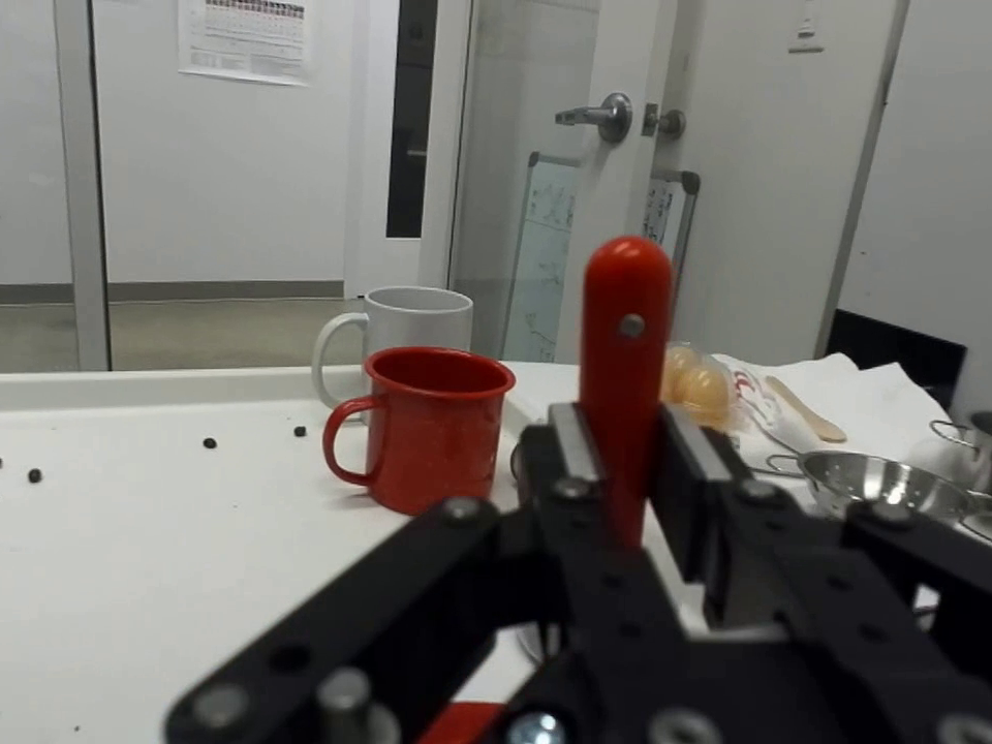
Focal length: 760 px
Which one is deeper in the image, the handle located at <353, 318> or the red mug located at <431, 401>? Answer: handle
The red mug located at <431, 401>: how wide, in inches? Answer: 3.8
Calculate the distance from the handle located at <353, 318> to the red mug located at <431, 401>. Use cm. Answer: 14.7
